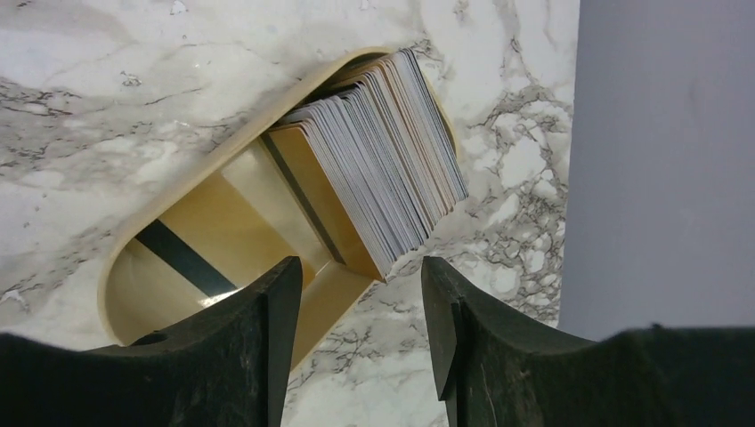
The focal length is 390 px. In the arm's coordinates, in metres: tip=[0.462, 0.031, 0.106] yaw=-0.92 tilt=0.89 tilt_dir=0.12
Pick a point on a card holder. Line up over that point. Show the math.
Card holder: pixel (250, 211)
Spot straight below the gripper: (289, 231)
Error right in the picture ≈ -0.020 m
Error up in the picture ≈ 0.013 m
Picture right, in the arm's axes = (cos(yaw), sin(yaw)) = (cos(-0.92), sin(-0.92)) = (0.606, -0.796)
Picture up, in the arm's axes = (-sin(yaw), cos(yaw)) = (0.796, 0.606)
Move = error right * picture right + error up * picture up = -0.020 * (0.606, -0.796) + 0.013 * (0.796, 0.606) = (-0.002, 0.024) m
Target = tip + move = (0.462, 0.031) + (-0.002, 0.024) = (0.460, 0.055) m
Length of the move = sqrt((-0.002)^2 + 0.024^2) = 0.024 m
Lined up to begin with (within 0.02 m)? 0.024 >= 0.02, so no
